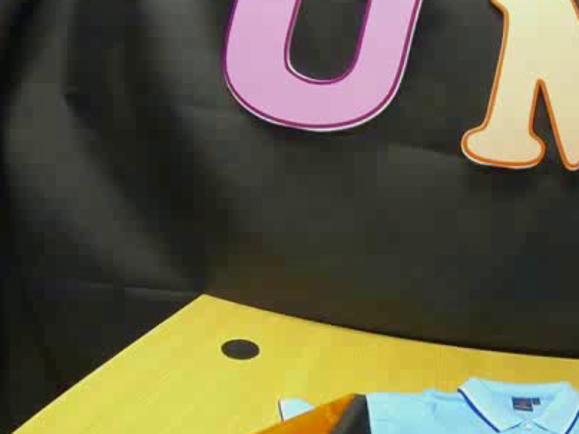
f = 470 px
Find which of point column 502, row 208 and point column 106, row 252 lies farther from the camera.
a: point column 502, row 208
b: point column 106, row 252

b

Kindly provide the distance between point column 305, row 288 and point column 106, row 252.
a: 20.4 cm
b: 34.6 cm

b

Which sits further from the lens, point column 495, row 63 or point column 305, row 288?
a: point column 495, row 63
b: point column 305, row 288

b

How far does the camera sit from point column 154, row 244?
a: 33.4 cm
b: 7.1 cm
c: 15.4 cm
d: 72.5 cm

d

